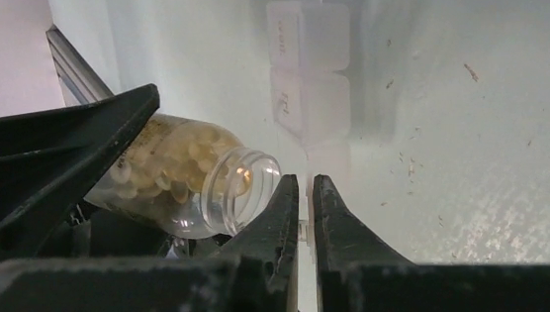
What's the depth to pixel (536, 135)? Measure in mm.
132
Pixel (168, 21): less than 700 mm from camera?
yes
Tell me whether pixel (516, 129) is closer to the camera than pixel (159, 147).
yes
Does the camera see pixel (474, 101) at a greater distance than pixel (345, 82)?
no
I want to know how far pixel (384, 184) is from the camera. Measure in mm.
200
Let me check the distance from pixel (536, 135) to pixel (168, 21). Measure in mm.
262
